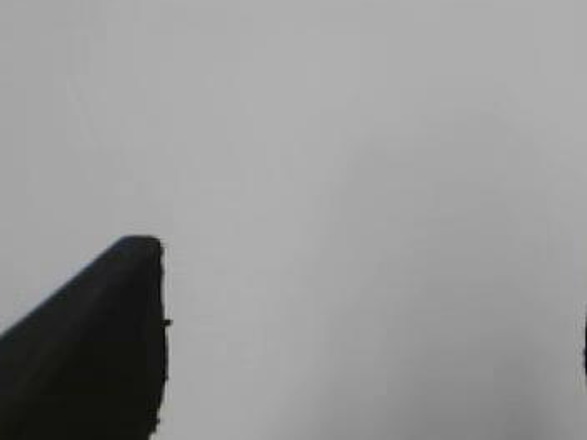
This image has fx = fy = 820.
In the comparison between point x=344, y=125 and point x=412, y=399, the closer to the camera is point x=412, y=399.
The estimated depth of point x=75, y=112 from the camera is 45 cm.
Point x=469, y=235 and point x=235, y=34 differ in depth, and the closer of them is point x=469, y=235.
